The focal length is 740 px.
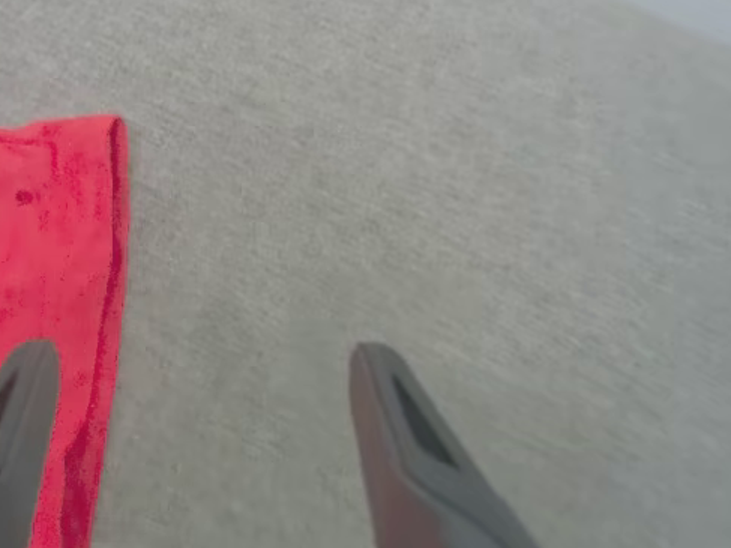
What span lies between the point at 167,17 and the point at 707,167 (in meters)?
0.20

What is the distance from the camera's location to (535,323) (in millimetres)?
254

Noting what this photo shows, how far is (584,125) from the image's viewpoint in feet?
0.97

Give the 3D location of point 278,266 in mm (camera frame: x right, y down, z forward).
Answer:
(-27, -3, 234)

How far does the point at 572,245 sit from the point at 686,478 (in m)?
0.08

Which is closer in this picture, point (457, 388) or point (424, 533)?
point (424, 533)

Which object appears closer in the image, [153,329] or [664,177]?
[153,329]

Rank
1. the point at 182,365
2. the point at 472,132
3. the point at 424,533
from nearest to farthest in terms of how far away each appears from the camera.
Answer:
the point at 424,533, the point at 182,365, the point at 472,132

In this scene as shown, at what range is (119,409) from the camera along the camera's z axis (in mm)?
205

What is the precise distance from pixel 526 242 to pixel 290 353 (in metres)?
0.09

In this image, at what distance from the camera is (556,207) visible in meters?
0.28

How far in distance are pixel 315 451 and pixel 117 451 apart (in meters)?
0.06

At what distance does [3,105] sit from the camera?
0.23m

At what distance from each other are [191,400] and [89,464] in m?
0.04

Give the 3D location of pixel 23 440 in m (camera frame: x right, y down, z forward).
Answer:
(-0.042, 0.021, 0.085)

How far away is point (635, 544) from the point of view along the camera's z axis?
23.7 cm

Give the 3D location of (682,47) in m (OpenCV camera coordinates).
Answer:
(0.123, -0.091, 0.331)

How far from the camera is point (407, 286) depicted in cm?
24.5

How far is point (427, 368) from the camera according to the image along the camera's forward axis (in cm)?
23.7

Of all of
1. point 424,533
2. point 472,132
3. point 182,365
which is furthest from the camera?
point 472,132

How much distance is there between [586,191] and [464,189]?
45 mm

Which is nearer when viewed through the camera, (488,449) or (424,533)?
(424,533)

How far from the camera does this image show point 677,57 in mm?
328
